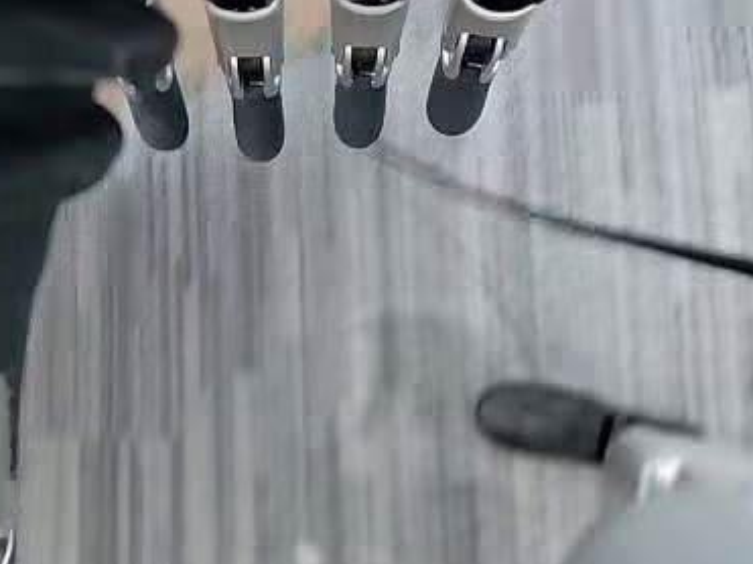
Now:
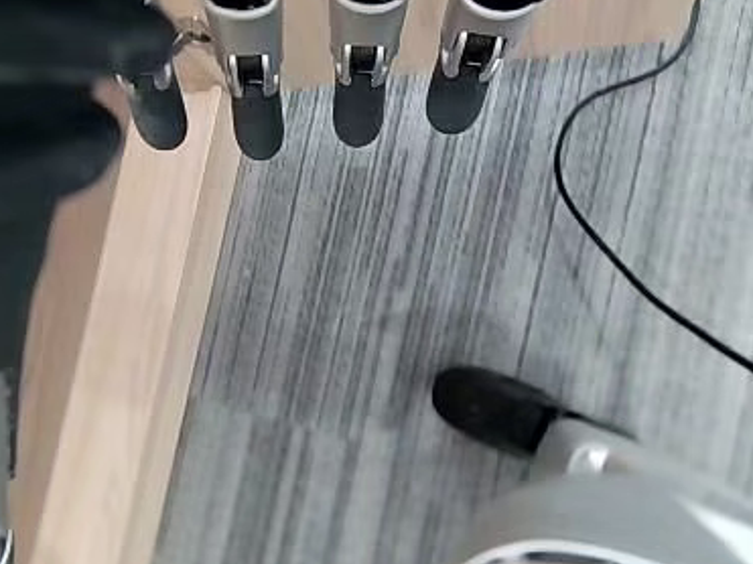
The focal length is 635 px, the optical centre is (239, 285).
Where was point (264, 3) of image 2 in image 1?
on the gripper
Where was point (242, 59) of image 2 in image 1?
on the gripper
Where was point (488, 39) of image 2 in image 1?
on the gripper
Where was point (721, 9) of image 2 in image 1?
out of view
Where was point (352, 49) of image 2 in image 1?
on the gripper
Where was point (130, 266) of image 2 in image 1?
out of view
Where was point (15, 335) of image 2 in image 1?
on the gripper
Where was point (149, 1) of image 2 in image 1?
on the gripper
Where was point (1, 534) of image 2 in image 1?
on the gripper
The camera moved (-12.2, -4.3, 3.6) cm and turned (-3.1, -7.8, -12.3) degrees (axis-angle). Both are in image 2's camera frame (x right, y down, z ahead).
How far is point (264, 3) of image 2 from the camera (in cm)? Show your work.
Same point in image 1: it moves with the camera, so can't triangulate
Depth ≈ 11.7 cm
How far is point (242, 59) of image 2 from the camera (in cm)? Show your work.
Same point in image 1: it moves with the camera, so can't triangulate
Depth ≈ 13.7 cm
